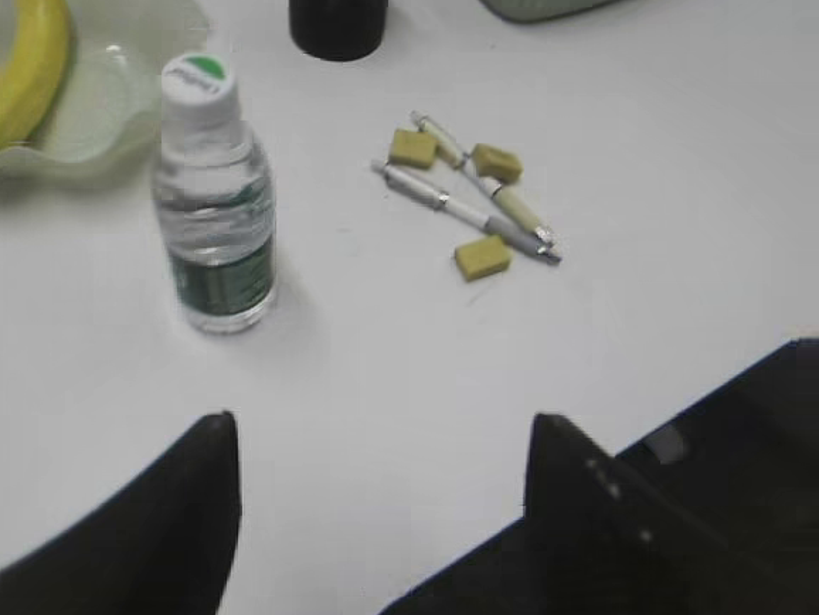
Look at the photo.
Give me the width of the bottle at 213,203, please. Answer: approx. 5.6 centimetres
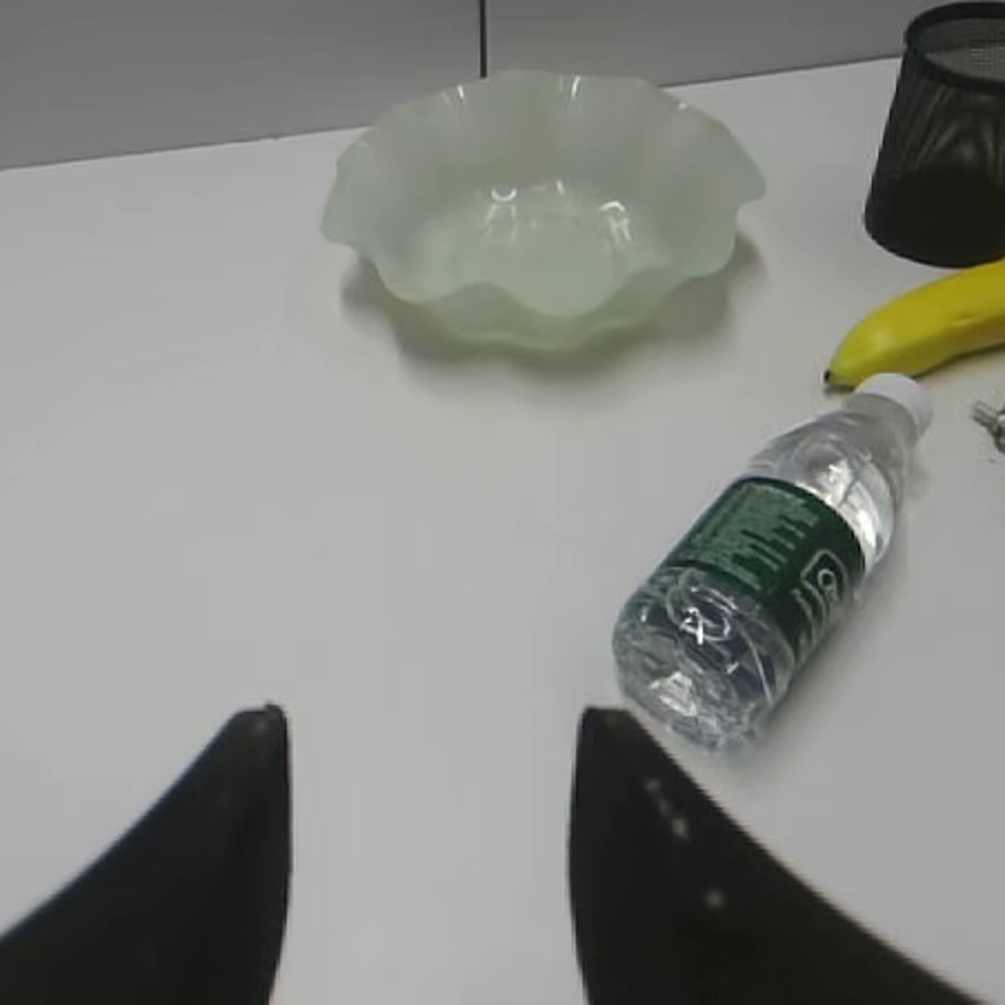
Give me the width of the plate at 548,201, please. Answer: approx. 20.5 centimetres
